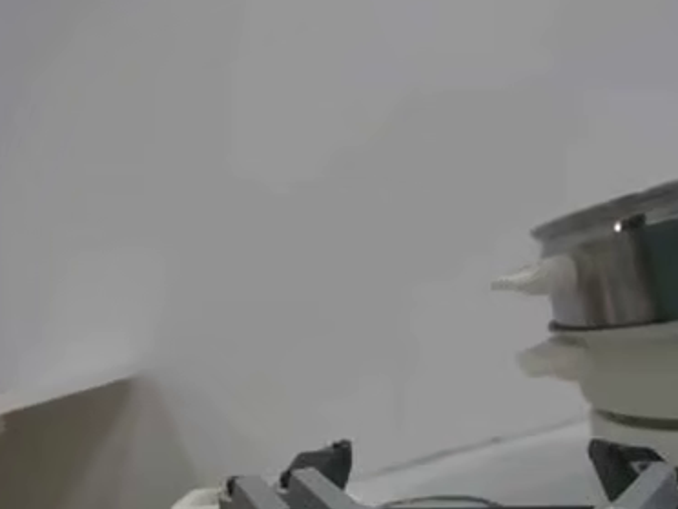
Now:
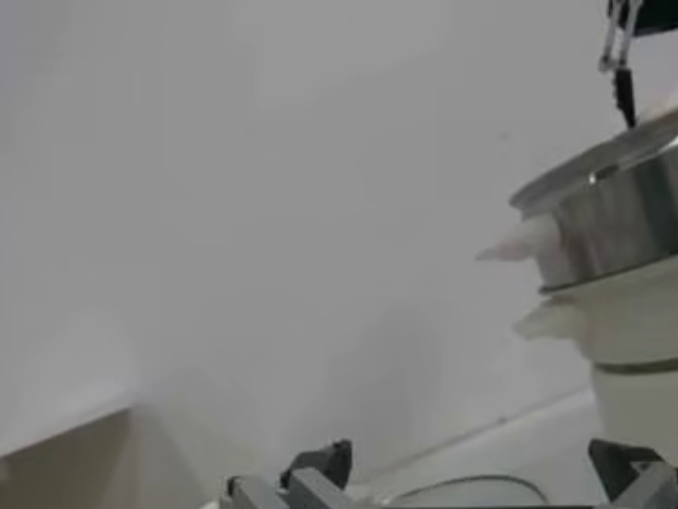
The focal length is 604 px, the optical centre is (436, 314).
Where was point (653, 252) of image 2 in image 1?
[669, 311]
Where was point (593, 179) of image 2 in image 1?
[618, 228]
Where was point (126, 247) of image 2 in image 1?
[149, 219]
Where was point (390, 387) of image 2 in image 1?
[390, 392]
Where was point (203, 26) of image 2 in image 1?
[252, 10]
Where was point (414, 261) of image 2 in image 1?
[430, 271]
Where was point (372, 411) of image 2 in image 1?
[369, 413]
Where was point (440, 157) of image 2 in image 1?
[469, 171]
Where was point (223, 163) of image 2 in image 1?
[254, 148]
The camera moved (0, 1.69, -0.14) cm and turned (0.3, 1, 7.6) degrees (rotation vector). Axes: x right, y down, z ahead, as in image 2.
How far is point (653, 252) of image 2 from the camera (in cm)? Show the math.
Match in image 1: (669, 311)
Lens distortion: small
Without the rotation = (669, 311) rotated by (-0.3, -1, -7.6) degrees = (655, 284)
Disparity in y = 284 - 252 = 32 px
Pixels from centre = 284 - 314 = -30 px
Depth = (focal length × move down - pixels from centre × move ahead) / disparity = (604 × 1.69 - (-30) × (-0.14)) / 32 = (1020.76 - 4.2) / 32 = 1016.56 / 32 = 31.8 cm
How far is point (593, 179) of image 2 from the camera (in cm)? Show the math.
Match in image 1: (618, 228)
Lens distortion: small
Without the rotation = (618, 228) rotated by (-0.3, -1, -7.6) degrees = (594, 209)
Disparity in y = 209 - 179 = 30 px
Pixels from centre = 209 - 314 = -105 px
Depth = (focal length × move down - pixels from centre × move ahead) / disparity = (604 × 1.69 - (-105) × (-0.14)) / 30 = (1020.76 - 14.7) / 30 = 1006.06 / 30 = 33.5 cm
